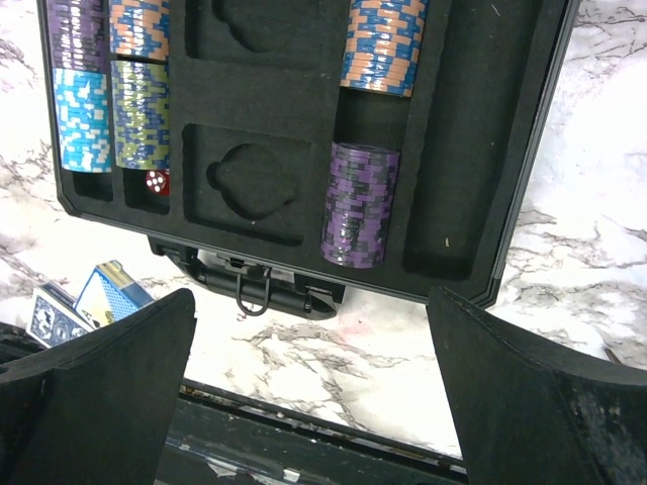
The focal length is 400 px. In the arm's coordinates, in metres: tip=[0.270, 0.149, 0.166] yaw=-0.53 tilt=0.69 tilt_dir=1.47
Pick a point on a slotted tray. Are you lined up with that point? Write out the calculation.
Slotted tray: at (465, 152)
Going straight down, the gripper lands at: (365, 244)
Error right in the picture ≈ 0.050 m
Error up in the picture ≈ 0.050 m
Picture right, in the arm's axes = (cos(yaw), sin(yaw)) = (cos(-0.53), sin(-0.53)) = (0.863, -0.506)
Picture up, in the arm's axes = (-sin(yaw), cos(yaw)) = (0.506, 0.863)
Move = error right * picture right + error up * picture up = 0.050 * (0.863, -0.506) + 0.050 * (0.506, 0.863) = (0.068, 0.018) m
New position = tip + move = (0.270, 0.149) + (0.068, 0.018) = (0.338, 0.167) m
Distance to move = sqrt(0.068^2 + 0.018^2) = 0.070 m
Lined up (within 0.02 m)? 0.070 >= 0.02, so no
